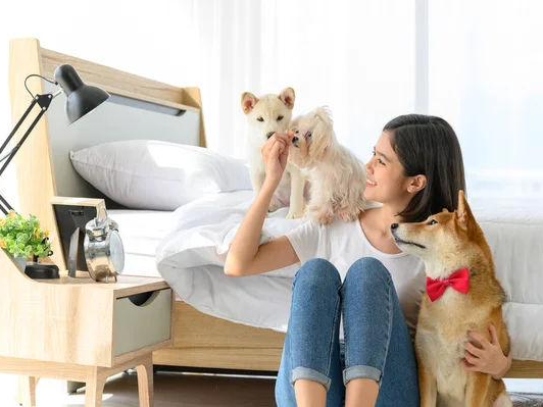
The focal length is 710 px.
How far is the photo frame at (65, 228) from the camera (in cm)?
210.9
